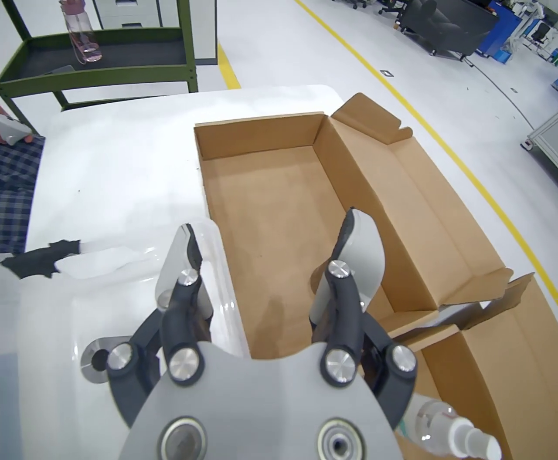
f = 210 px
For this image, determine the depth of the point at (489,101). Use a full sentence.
The distance from the camera to the point at (489,101) is 222.2 centimeters.

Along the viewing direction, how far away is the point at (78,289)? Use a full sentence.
From where the picture was taken, the point at (78,289) is about 23.8 centimeters away.

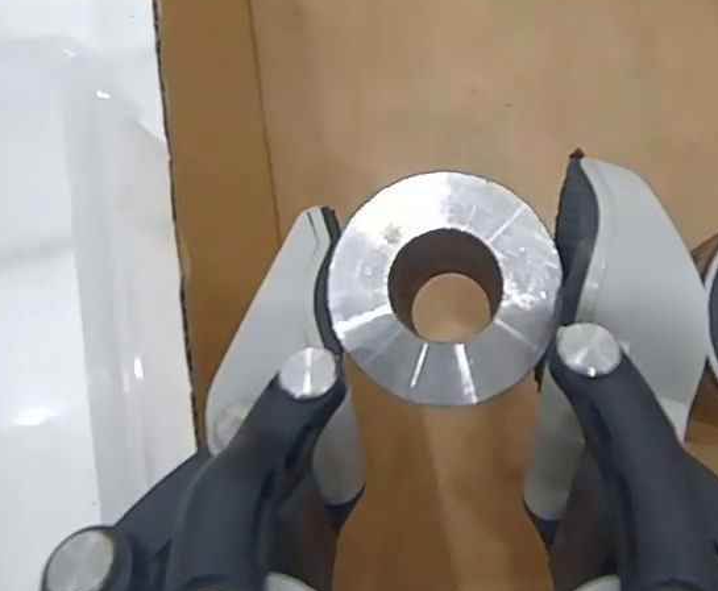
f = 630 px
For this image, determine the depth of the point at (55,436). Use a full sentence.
The distance from the camera to the point at (55,436) is 23.1 centimeters.

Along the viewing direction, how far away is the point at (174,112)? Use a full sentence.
From where the picture was taken, the point at (174,112) is about 15.8 centimeters away.

